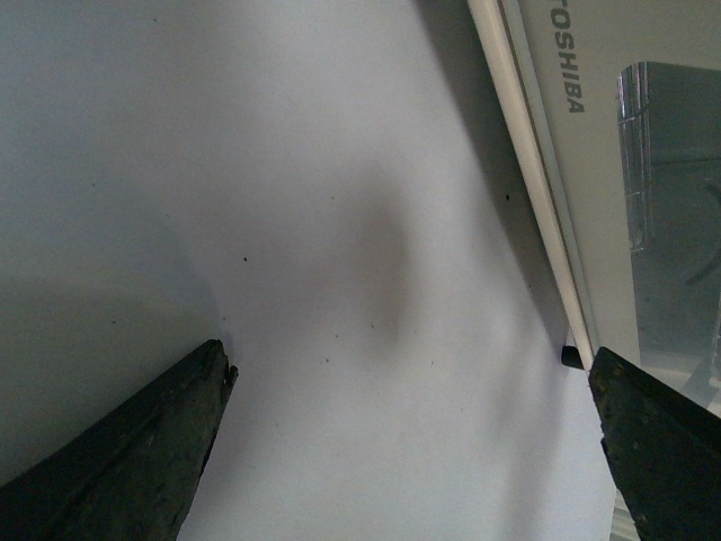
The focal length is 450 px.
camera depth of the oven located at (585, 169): 17.4 cm
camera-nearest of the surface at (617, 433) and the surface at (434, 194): The surface at (617, 433)
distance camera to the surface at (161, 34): 8.5 cm
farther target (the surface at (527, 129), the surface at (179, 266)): The surface at (527, 129)
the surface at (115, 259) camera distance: 8.2 cm
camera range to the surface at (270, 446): 11.3 cm
